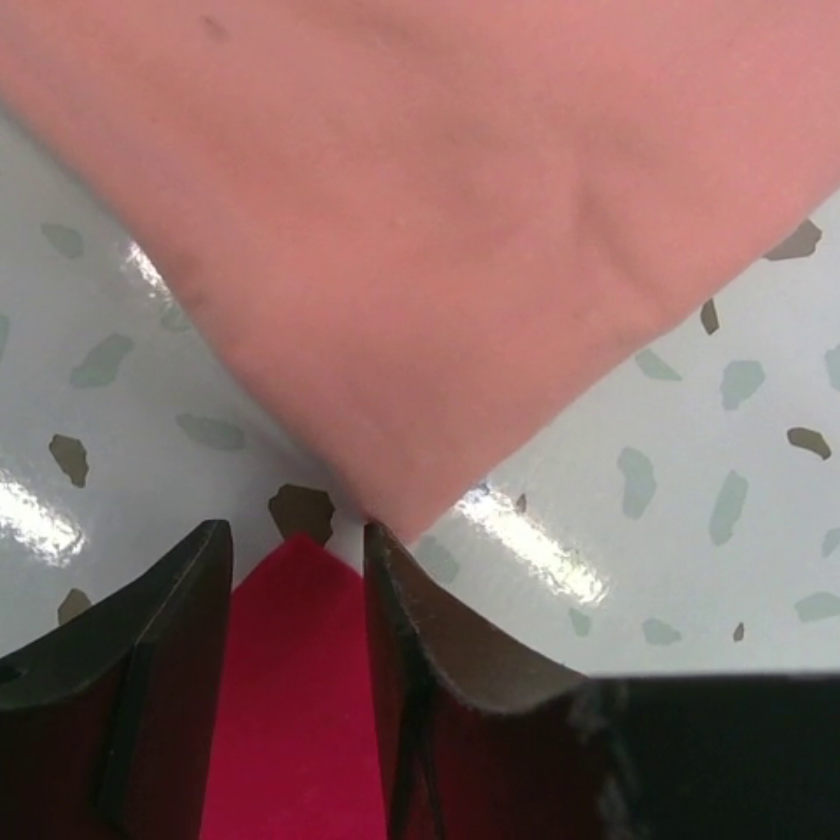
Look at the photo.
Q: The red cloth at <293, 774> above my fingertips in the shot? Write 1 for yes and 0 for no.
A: 0
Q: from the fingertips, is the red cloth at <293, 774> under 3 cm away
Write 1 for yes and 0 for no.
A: 0
